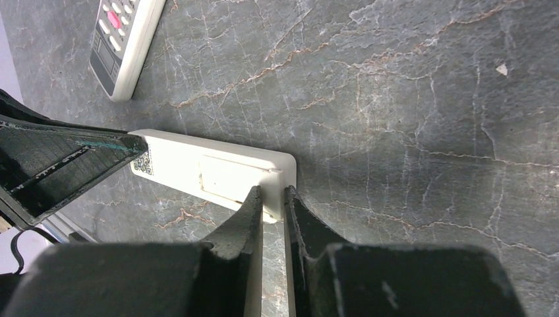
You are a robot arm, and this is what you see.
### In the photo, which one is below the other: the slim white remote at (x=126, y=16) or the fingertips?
The fingertips appear below the slim white remote at (x=126, y=16) in the photo.

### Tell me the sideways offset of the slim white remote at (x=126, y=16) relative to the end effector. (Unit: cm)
Lining my fingers up with the slim white remote at (x=126, y=16) takes a sideways move of 10.5 centimeters to the left.

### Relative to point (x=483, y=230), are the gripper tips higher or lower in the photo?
The gripper tips are higher in the photo.

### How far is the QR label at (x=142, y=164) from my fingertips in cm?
The straight-line distance between the gripper tips and the QR label at (x=142, y=164) is 12.4 centimeters.

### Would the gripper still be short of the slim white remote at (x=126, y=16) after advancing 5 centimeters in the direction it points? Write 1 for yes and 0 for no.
1

